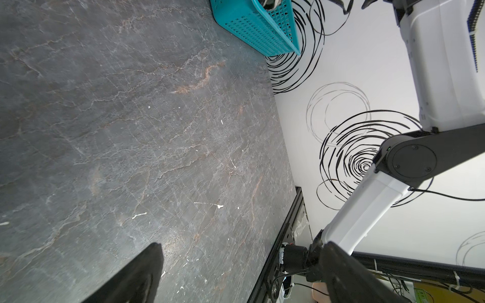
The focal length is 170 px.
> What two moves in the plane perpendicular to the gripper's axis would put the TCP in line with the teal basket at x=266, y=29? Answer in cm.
right by 5.8; up by 14.8
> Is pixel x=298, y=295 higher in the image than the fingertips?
no
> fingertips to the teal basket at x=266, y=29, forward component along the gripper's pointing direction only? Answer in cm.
39.6
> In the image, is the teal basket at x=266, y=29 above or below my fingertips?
above
